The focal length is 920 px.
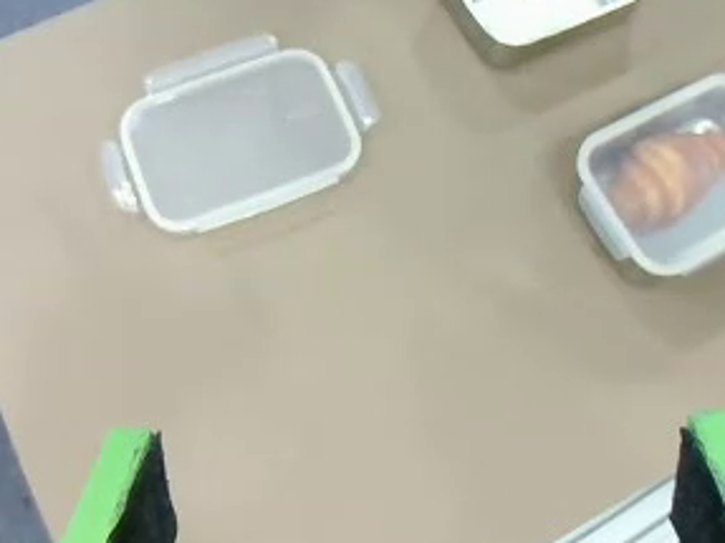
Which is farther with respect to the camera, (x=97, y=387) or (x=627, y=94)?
(x=627, y=94)

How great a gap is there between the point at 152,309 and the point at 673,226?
1.440ft

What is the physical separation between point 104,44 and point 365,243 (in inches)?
11.85

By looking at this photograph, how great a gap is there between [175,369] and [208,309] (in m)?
0.055

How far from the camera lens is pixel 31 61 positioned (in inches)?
30.72

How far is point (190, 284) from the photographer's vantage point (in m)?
0.721

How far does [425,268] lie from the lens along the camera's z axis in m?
0.733

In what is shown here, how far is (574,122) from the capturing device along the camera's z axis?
30.93 inches

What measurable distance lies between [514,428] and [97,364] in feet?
1.070

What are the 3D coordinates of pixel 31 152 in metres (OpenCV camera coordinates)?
(-0.286, -0.098, 0.751)

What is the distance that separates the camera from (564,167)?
2.527 ft

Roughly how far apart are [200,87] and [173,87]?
2.4 centimetres

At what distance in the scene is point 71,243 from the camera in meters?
0.727

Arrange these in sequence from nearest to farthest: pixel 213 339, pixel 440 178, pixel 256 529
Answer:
1. pixel 256 529
2. pixel 213 339
3. pixel 440 178

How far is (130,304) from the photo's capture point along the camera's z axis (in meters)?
0.713

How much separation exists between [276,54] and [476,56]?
0.179m

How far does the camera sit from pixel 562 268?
740mm

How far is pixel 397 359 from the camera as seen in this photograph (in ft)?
2.327

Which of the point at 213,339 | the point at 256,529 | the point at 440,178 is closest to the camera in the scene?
the point at 256,529

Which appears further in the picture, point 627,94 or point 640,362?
point 627,94

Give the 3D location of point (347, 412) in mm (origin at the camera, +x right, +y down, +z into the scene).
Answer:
(-12, 108, 693)

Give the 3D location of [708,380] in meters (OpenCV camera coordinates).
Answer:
(0.282, 0.093, 0.714)

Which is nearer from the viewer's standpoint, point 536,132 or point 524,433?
point 524,433
